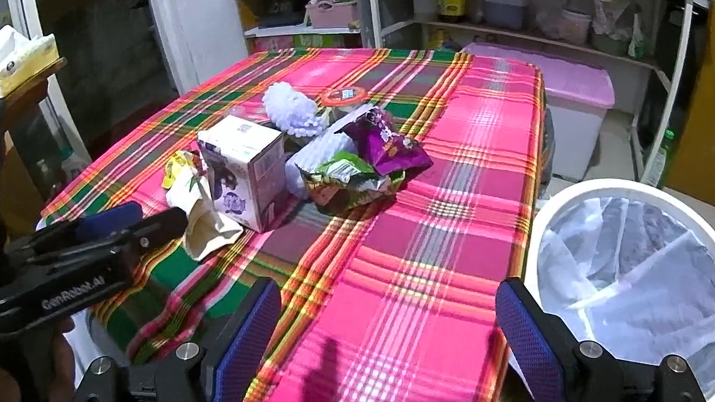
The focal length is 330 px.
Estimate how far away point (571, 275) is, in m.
0.312
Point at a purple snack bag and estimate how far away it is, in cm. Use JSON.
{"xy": [392, 151], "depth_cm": 24.4}
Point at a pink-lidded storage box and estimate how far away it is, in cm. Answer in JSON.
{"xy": [581, 95], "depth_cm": 77.9}
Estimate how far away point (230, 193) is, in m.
0.222
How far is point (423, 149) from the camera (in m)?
0.297
